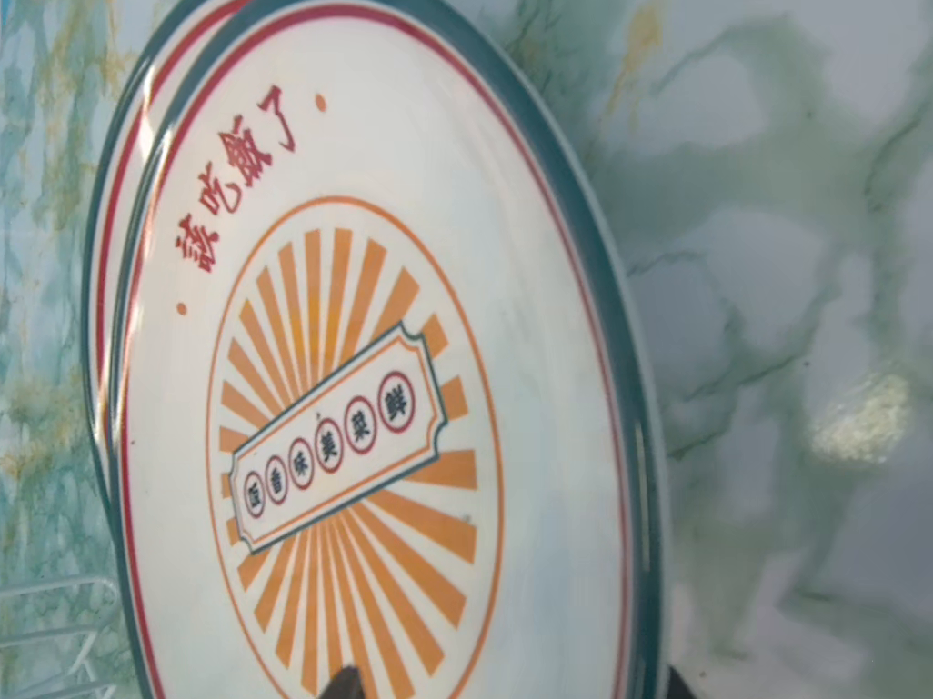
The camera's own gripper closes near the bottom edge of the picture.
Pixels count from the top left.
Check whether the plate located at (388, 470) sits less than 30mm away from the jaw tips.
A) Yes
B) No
B

